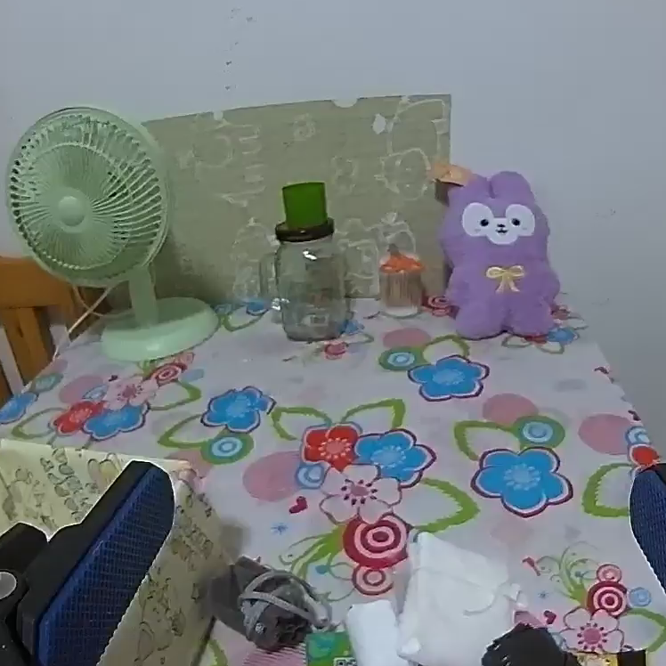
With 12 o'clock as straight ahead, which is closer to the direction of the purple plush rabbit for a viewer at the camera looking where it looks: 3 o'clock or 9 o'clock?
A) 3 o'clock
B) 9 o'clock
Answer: A) 3 o'clock
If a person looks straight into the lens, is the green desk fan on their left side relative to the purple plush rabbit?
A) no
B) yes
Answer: A) no
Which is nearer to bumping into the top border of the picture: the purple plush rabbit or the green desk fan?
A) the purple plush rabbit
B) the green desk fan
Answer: B) the green desk fan
